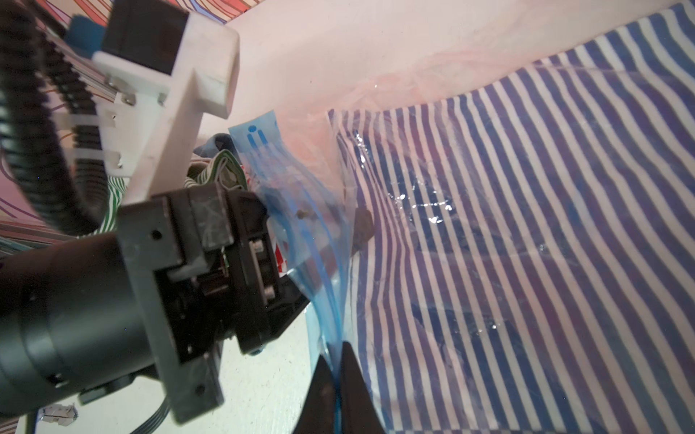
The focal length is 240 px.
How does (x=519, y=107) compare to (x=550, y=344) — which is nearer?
(x=550, y=344)

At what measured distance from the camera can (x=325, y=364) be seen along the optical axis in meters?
0.08

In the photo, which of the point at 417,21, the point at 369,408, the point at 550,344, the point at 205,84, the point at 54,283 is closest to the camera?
the point at 369,408

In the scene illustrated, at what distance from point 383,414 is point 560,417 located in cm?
9.5

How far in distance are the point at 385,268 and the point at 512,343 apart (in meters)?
0.08

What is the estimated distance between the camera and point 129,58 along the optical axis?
0.324 feet

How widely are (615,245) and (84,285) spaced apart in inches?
9.88

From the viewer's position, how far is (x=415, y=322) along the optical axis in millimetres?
159

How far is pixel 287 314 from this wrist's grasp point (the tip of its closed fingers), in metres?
0.04

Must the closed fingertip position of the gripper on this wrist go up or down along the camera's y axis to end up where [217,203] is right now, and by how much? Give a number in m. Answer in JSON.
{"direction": "up", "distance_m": 0.055}

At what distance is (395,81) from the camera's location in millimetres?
234

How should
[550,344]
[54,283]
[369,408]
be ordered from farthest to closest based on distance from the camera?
1. [550,344]
2. [54,283]
3. [369,408]

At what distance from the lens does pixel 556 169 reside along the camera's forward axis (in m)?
0.16

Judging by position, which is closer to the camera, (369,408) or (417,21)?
(369,408)

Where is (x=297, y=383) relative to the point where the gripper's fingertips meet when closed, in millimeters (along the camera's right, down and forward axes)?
(-34, 77, 105)

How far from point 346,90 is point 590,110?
0.20 metres

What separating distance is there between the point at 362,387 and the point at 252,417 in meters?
0.20

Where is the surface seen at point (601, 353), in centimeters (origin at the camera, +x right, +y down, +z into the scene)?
(14.0, 6.7, 12.8)

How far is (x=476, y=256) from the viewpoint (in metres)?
0.16

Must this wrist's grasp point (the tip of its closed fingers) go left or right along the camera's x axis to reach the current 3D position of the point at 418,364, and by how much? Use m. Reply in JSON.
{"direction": "right", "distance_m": 0.050}

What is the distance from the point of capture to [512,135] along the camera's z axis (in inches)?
6.88

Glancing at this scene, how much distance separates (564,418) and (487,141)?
0.16m

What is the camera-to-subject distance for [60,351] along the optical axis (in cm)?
8.2

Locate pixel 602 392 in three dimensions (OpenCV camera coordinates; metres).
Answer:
(0.136, 0.084, 0.125)

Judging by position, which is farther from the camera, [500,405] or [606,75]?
[606,75]

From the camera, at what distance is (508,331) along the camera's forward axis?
0.14 meters

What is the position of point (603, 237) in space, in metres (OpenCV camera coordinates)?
(0.154, 0.011, 0.140)
